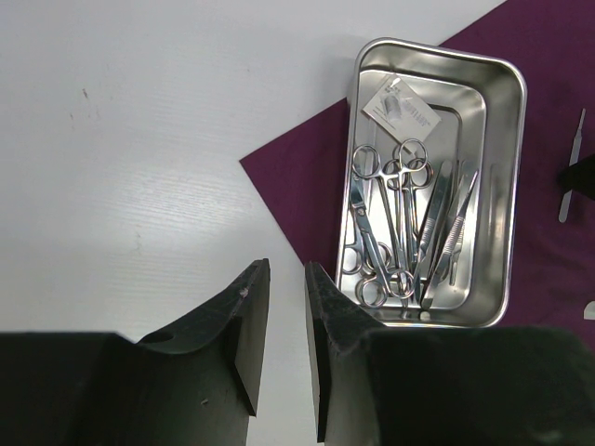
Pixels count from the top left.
pixel (366, 33) depth value:
34.5 cm
depth reading for pixel (547, 285):
37.3 cm
pixel (489, 265) depth value:
33.9 cm
